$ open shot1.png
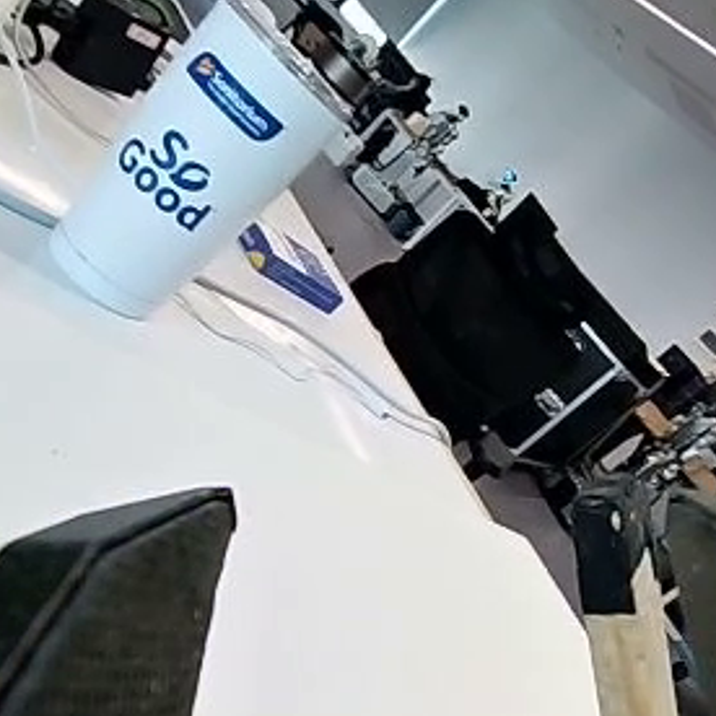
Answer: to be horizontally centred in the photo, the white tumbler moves right.
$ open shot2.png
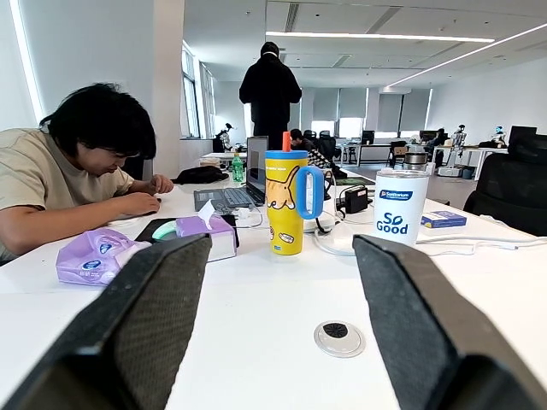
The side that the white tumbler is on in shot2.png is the right.
